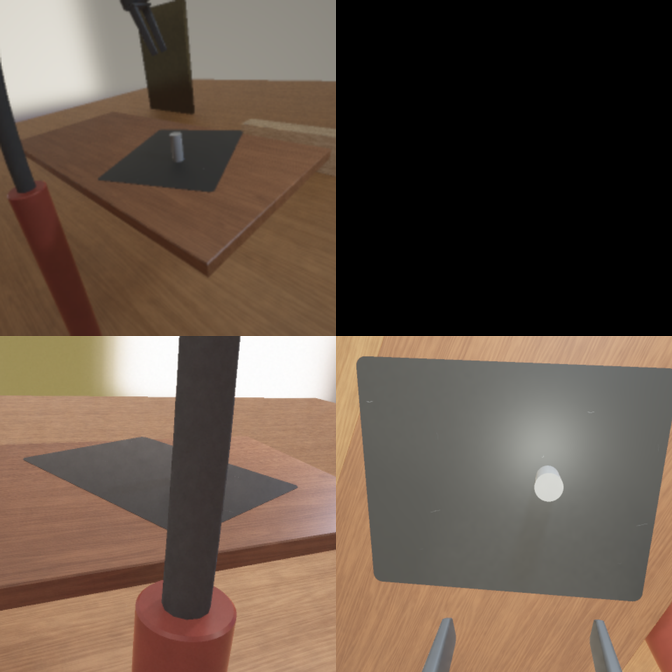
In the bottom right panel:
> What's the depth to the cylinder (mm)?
300 millimeters
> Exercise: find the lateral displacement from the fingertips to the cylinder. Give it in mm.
Right by 25 millimeters
